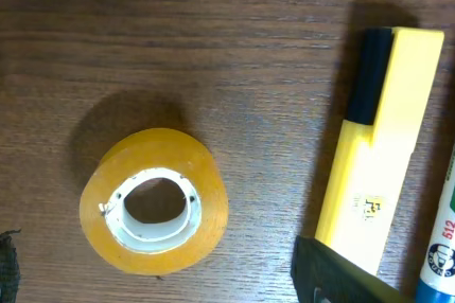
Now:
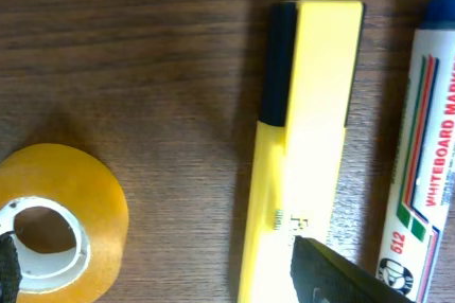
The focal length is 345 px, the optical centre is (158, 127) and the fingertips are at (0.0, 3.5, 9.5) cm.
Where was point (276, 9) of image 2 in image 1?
[372, 32]
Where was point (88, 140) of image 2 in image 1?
[198, 127]
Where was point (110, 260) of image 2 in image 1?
[216, 227]
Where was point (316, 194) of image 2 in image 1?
[388, 183]
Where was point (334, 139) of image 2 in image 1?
[409, 139]
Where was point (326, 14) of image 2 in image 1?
[416, 39]
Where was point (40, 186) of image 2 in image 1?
[170, 160]
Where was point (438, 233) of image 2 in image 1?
out of view
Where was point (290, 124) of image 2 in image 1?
[377, 123]
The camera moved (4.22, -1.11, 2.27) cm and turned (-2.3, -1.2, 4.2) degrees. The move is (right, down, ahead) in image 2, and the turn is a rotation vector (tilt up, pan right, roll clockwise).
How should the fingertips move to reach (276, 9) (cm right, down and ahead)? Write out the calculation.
Match in image 1: (372, 32)
Lens distortion: small
With the camera's turn undone = (372, 32) rotated by (2.3, 1.2, -4.2) degrees = (377, -1)
Parallax in x = 377 - 276 = 101 px
Pixels from centre = 377 - 158 = 219 px
Depth = (focal length * move right - pixels from centre * move ahead) / parallax = (345 * 4.22 - 219 * 2.27) / 101 = (1455.9 - 497.13) / 101 = 958.77 / 101 = 9.5 cm
Right of the camera = (x - centre x) * depth / focal length = (276 - 158) * 9.5 / 345 = 3.2 cm
Down from the camera = (y - centre y) * depth / focal length = (9 - 127) * 9.5 / 345 = -3.2 cm
From the fingertips = (right, down, depth) - fingertips = (3.2, -3.2, 9.5) - (0.0, 3.5, 9.5) = (3.2, -6.7, 0.0) cm
Between the fingers? no
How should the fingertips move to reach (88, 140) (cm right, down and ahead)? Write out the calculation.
Match in image 1: (198, 127)
Lens distortion: small
With the camera's turn undone = (198, 127) rotated by (2.3, 1.2, -4.2) degrees = (205, 110)
Parallax in x = 205 - 88 = 117 px
Pixels from centre = 205 - 158 = 47 px
Depth = (focal length * move right - pixels from centre * move ahead) / parallax = (345 * 4.22 - 47 * 2.27) / 117 = (1455.9 - 106.69) / 117 = 1349.21 / 117 = 11.5 cm
Right of the camera = (x - centre x) * depth / focal length = (88 - 158) * 11.5 / 345 = -2.3 cm
Down from the camera = (y - centre y) * depth / focal length = (140 - 127) * 11.5 / 345 = 0.4 cm
From the fingertips = (right, down, depth) - fingertips = (-2.3, 0.4, 11.5) - (0.0, 3.5, 9.5) = (-2.3, -3.1, 2.0) cm
Between the fingers? no
